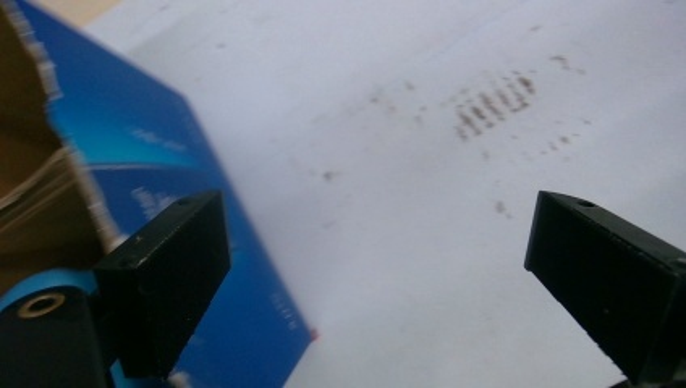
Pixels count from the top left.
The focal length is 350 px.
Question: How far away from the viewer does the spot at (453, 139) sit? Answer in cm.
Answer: 29 centimeters

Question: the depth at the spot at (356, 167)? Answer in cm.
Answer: 30 centimeters

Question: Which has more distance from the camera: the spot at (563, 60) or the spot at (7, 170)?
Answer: the spot at (563, 60)

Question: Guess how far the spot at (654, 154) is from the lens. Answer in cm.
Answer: 27 centimeters

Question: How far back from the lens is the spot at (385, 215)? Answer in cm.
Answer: 30 centimeters

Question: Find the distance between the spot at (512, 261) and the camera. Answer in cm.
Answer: 28 centimeters

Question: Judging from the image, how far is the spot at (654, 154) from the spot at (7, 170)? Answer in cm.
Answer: 48 centimeters

